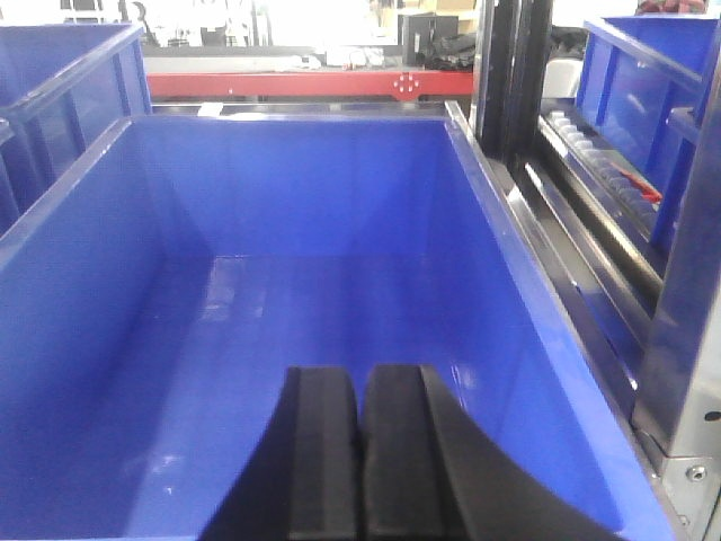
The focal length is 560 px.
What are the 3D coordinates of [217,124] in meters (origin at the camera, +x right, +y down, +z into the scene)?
(-0.146, -0.131, 0.578)

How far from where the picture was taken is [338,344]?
537 millimetres

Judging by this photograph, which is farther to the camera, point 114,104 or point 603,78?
point 603,78

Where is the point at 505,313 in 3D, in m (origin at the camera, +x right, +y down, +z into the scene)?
(0.095, 0.041, 0.372)

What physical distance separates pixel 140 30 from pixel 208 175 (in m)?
0.481

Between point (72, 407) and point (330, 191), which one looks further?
point (330, 191)

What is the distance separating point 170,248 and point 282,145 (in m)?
0.178

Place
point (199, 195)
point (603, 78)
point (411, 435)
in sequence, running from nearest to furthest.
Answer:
point (411, 435) → point (199, 195) → point (603, 78)

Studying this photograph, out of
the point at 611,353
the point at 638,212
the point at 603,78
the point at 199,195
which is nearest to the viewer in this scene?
the point at 611,353

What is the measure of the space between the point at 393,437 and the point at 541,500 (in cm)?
2.4

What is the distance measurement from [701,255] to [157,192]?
1.652 feet

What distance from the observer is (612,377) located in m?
0.534

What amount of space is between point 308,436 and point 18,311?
1.142 ft

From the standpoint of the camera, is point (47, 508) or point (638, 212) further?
point (638, 212)

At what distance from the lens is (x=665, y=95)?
77.0 centimetres

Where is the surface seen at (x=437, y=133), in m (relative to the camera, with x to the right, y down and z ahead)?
(0.081, -0.125, 0.591)

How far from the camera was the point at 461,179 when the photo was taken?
1.630ft

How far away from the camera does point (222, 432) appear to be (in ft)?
1.471

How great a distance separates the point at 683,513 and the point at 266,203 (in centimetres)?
47.1

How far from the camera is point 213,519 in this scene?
71mm

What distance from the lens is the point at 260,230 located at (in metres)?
0.641

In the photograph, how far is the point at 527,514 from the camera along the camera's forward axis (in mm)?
69

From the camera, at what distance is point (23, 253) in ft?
1.225
